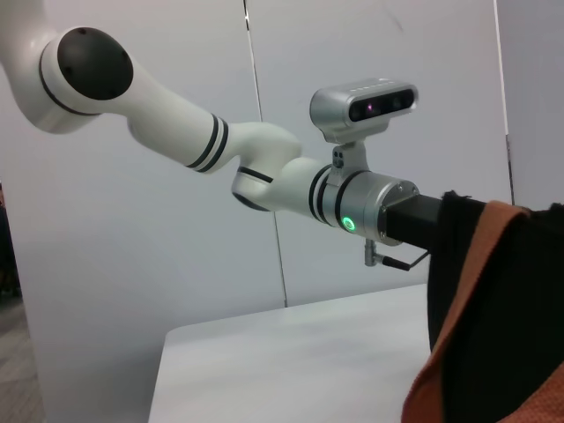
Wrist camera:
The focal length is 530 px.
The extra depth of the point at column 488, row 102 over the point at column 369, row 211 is 43cm.
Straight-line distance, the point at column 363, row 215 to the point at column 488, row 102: 53cm.
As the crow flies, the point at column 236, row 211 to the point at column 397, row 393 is 42cm.
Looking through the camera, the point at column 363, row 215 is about 47cm away.
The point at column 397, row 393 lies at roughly 53cm from the camera.
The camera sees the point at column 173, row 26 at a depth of 81cm.
